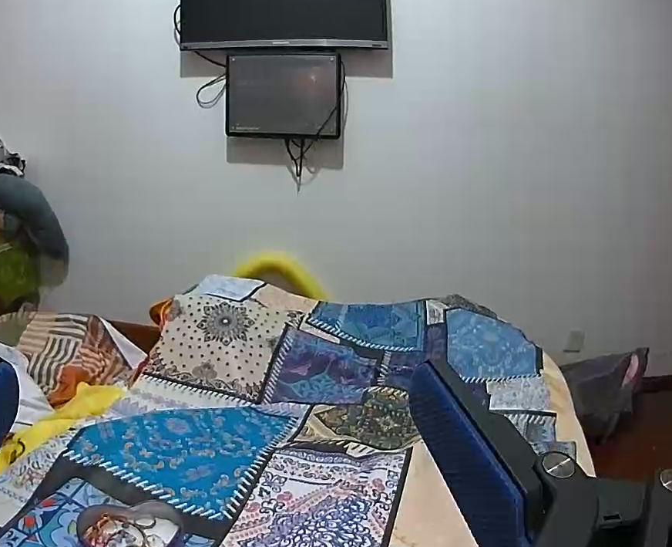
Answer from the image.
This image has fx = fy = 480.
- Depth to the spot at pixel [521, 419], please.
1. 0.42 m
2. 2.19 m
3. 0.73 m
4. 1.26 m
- 3
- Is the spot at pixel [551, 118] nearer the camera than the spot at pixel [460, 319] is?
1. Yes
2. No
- 2
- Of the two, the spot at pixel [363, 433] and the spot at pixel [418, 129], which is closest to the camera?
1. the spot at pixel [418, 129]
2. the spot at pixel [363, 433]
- 2
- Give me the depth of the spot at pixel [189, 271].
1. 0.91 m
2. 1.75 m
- 2
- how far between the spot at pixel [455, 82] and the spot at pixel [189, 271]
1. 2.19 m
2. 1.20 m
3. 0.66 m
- 2
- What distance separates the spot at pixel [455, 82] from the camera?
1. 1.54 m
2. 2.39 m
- 1
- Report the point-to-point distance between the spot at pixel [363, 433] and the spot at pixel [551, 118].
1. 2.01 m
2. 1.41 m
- 2
